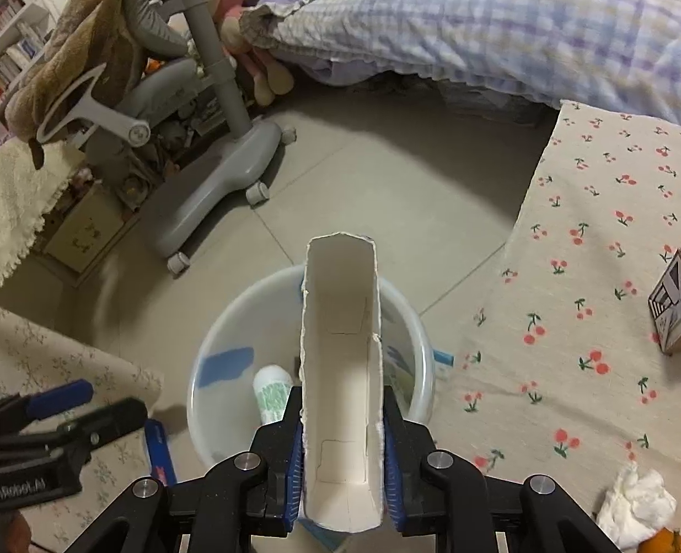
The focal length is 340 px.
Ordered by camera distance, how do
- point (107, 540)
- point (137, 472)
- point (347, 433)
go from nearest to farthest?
point (107, 540) < point (347, 433) < point (137, 472)

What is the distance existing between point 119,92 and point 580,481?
102.0 cm

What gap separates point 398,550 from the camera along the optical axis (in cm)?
12.5

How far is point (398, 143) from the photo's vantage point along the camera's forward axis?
0.857 m

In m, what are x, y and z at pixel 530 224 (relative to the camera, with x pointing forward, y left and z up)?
(0.206, -0.129, 0.038)

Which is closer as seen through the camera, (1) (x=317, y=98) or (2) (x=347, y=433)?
(2) (x=347, y=433)

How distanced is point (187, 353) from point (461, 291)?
1.992 ft

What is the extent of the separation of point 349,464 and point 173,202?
43.01 inches

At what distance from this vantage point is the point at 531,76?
1.183ft

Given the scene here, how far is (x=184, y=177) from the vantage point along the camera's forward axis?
1.075 m

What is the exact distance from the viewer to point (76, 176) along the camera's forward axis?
3.590 ft

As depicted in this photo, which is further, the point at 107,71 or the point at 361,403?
the point at 107,71

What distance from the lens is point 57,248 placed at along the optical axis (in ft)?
3.773

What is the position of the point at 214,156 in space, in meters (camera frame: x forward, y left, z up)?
(1.053, 0.423, 0.416)

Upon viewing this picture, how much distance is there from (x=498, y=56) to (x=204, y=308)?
79.7 centimetres

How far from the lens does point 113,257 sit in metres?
1.264

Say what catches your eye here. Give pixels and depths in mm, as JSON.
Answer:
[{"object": "opened blue box", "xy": [342, 364], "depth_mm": 100}, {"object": "cherry-print table", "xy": [615, 232], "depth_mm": 166}]

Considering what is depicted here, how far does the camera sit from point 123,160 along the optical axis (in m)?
1.261
